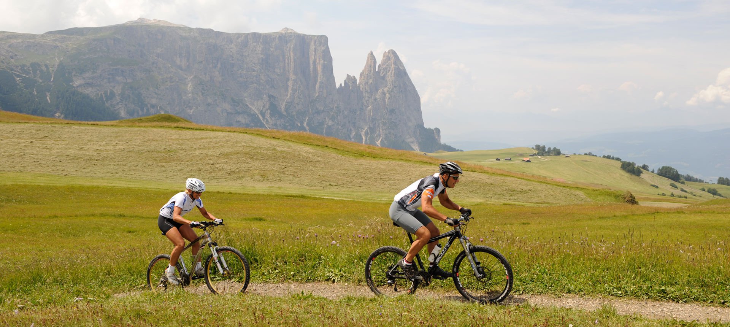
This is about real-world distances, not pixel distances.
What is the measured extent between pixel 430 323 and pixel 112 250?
570 inches

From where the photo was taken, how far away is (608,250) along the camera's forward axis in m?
11.9

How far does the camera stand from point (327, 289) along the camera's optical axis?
1153 centimetres

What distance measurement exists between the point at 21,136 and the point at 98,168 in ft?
63.0

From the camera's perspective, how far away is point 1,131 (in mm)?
69062

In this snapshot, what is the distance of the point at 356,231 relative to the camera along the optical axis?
664 inches

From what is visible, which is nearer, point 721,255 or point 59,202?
point 721,255

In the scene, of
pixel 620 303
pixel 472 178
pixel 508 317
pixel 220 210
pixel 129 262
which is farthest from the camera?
pixel 472 178

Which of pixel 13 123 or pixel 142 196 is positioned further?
pixel 13 123

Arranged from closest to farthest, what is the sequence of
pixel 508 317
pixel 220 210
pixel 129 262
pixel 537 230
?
pixel 508 317 → pixel 129 262 → pixel 537 230 → pixel 220 210

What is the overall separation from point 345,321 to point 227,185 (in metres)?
50.1

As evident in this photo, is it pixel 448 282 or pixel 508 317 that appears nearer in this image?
pixel 508 317

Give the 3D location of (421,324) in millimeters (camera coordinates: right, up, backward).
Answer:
(943, -2695, -7770)

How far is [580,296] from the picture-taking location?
1026 centimetres

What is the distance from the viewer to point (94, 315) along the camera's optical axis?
28.3 feet

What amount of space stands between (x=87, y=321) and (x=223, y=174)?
2195 inches

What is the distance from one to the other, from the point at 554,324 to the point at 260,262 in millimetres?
8141

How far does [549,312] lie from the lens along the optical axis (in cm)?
852

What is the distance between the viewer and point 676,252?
1177 centimetres

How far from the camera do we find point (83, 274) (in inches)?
528

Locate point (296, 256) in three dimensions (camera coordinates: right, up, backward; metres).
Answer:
(-1.93, -2.62, -13.05)

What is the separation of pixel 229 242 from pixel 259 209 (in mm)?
23984

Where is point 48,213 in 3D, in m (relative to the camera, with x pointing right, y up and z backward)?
(-20.73, -3.30, -30.48)
